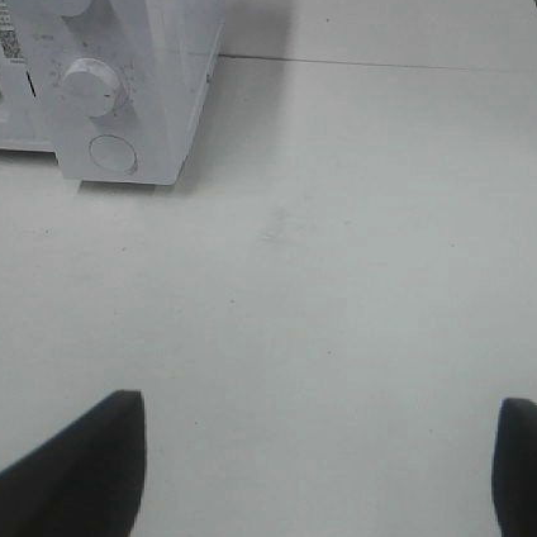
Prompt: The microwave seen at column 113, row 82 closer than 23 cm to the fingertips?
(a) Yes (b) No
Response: (b) No

